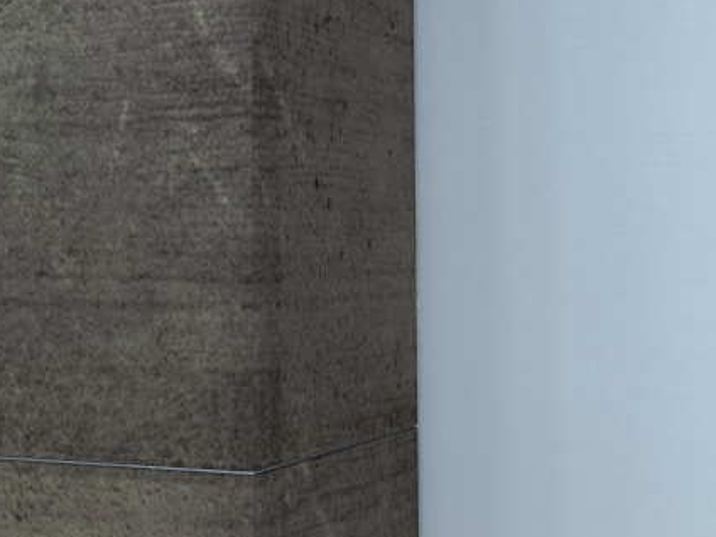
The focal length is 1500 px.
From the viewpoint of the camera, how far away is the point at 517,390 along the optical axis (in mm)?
1728

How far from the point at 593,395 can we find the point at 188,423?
0.49 m

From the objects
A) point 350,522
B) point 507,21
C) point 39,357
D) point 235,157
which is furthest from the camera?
point 507,21

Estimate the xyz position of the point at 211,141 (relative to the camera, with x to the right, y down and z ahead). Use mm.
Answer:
(-139, -122, 1424)

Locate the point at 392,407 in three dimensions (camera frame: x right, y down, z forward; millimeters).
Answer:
(39, 156, 1709)

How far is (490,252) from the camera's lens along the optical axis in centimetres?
174

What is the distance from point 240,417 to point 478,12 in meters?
0.60

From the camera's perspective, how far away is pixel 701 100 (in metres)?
1.63

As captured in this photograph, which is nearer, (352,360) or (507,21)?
(352,360)

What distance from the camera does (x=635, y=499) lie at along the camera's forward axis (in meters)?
1.67

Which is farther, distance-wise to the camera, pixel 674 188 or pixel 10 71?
pixel 674 188

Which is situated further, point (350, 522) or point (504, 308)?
point (504, 308)

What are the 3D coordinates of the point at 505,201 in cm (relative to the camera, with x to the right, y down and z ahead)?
(17, -8, 173)

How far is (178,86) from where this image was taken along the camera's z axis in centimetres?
144

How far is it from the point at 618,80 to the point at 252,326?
540 millimetres

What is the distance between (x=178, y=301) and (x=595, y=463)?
0.54 m

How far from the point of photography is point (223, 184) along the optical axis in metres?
1.42

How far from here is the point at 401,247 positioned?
1.73 m

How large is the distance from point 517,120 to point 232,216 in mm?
447

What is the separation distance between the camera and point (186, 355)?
56.6 inches

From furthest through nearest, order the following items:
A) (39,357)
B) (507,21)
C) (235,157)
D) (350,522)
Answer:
(507,21) > (350,522) > (39,357) > (235,157)

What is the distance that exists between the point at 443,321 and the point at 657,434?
277 mm

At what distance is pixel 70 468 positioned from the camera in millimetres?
1493
